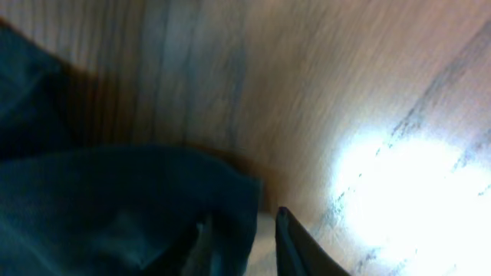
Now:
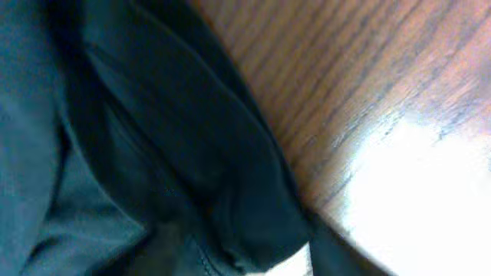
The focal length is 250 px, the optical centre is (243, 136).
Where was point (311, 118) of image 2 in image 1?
[101, 137]
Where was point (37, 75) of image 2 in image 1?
out of view
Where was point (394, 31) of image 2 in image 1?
[119, 58]
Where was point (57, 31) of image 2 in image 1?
out of view
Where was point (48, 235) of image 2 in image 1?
out of view
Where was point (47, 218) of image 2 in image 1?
out of view
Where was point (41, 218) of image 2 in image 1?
out of view
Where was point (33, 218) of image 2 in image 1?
out of view
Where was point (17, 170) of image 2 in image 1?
out of view
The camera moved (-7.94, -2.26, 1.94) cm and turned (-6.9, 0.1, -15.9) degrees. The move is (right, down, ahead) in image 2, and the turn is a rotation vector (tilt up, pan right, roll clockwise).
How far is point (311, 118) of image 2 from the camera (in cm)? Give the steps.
Match in image 1: (101, 137)
Lens distortion: small
With the camera's turn undone = (101, 137) rotated by (6.9, -0.1, 15.9) degrees = (108, 67)
Parallax in x = 108 - 311 = -203 px
Pixels from centre = 108 - 243 = -135 px
Depth = (focal length * move right - pixels from centre * move ahead) / parallax = (250 * (-7.94) - (-135) * 1.94) / (-203) = (-1985 - (-261.9)) / (-203) = -1723.1 / (-203) = 8.5 cm
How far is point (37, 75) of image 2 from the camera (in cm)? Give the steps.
Match in image 1: out of view, so can't triangulate
Depth by eye ≈ 9.4 cm
